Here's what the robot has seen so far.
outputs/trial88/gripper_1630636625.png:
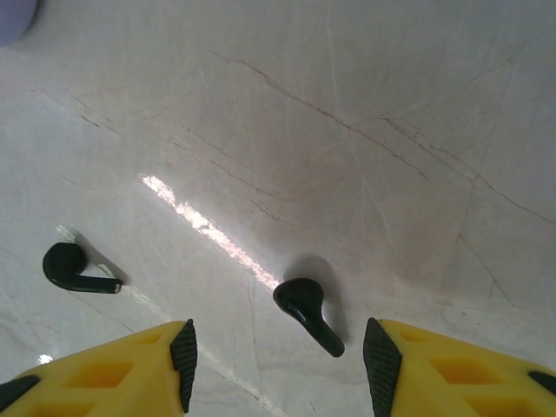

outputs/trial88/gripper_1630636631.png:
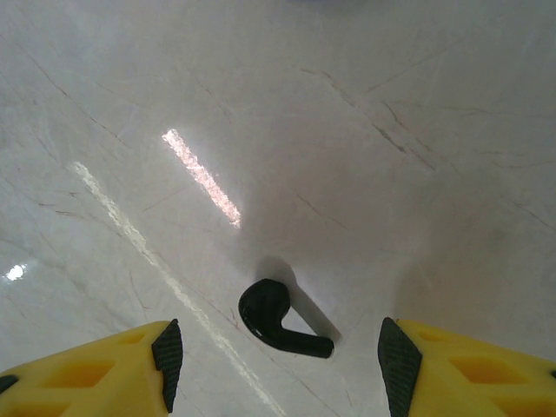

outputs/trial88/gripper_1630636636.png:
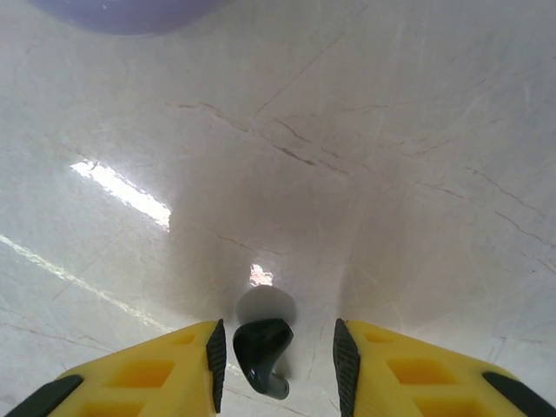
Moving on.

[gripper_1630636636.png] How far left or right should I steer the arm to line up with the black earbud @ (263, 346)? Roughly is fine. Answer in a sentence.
In the left-right direction, the black earbud @ (263, 346) is displaced from the claw by 4 mm to the left.
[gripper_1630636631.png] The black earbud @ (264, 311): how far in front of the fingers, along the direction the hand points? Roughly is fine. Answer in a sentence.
In the gripper's forward direction, the gap from the tips to the black earbud @ (264, 311) measures 10 mm.
